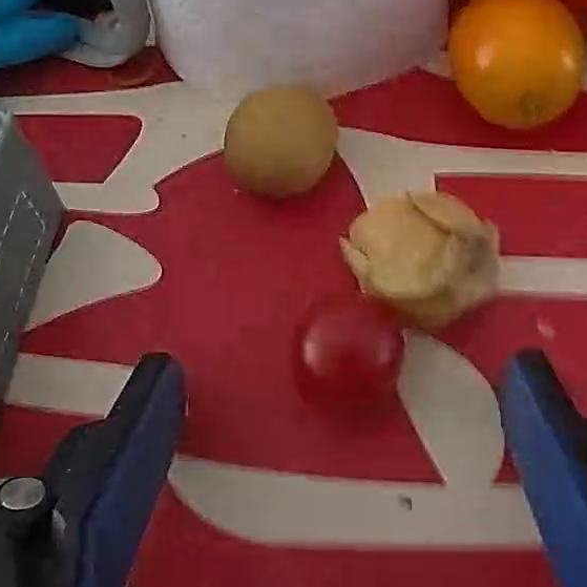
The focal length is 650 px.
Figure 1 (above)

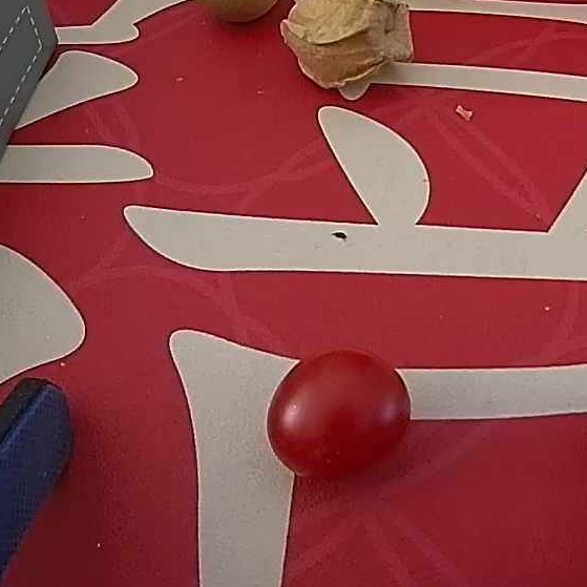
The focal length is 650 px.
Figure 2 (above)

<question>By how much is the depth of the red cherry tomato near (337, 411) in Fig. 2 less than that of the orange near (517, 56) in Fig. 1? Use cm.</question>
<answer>5 cm</answer>
